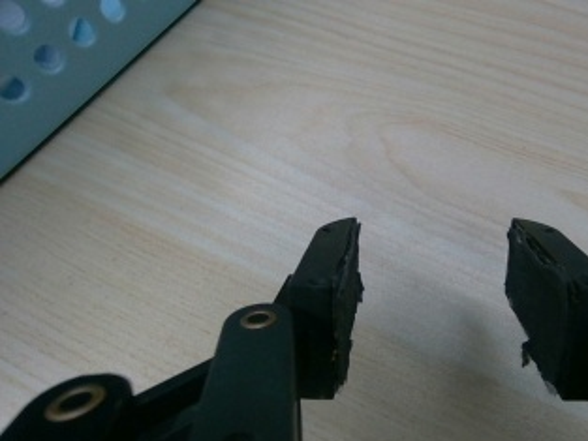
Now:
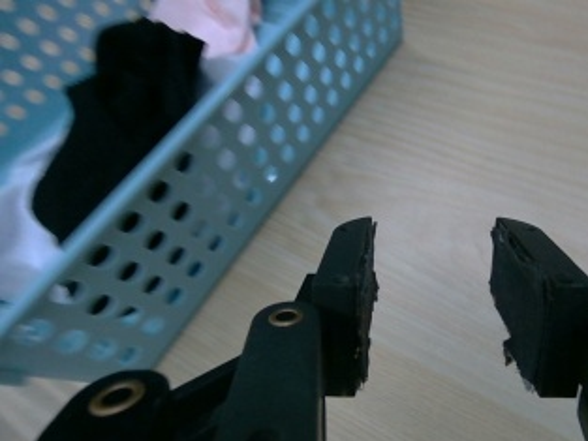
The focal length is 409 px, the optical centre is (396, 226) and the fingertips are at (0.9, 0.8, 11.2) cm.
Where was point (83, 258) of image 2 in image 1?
out of view
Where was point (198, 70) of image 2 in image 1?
out of view
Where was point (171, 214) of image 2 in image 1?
out of view
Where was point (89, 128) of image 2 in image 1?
out of view
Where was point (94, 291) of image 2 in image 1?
out of view
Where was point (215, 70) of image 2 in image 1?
out of view
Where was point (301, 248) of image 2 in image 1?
[136, 145]
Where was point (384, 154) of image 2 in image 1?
[265, 33]
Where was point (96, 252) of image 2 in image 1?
out of view
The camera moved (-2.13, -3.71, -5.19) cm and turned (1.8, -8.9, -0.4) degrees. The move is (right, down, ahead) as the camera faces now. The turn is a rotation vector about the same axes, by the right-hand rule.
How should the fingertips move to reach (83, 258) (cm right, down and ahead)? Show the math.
Same point in image 1: out of view, so can't triangulate
Depth ~ 13.6 cm
Right of the camera = (x - centre x) * depth / focal length = (83 - 396) * 13.6 / 409 = -10.4 cm
Down from the camera = (y - centre y) * depth / focal length = (258 - 226) * 13.6 / 409 = 1.1 cm
Offset = (right, down, depth) - fingertips = (-10.4, 1.1, 13.6) - (0.9, 0.8, 11.2) = (-11.3, 0.3, 2.4) cm
Between the fingers? no
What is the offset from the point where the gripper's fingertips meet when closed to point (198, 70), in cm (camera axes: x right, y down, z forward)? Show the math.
Same point in image 1: out of view, so can't triangulate
Depth ~ 22.7 cm
Right of the camera = (x - centre x) * depth / focal length = (198 - 396) * 22.7 / 409 = -11.0 cm
Down from the camera = (y - centre y) * depth / focal length = (70 - 226) * 22.7 / 409 = -8.7 cm
Offset = (right, down, depth) - fingertips = (-11.0, -8.7, 22.7) - (0.9, 0.8, 11.2) = (-11.9, -9.5, 11.5) cm
Between the fingers? no
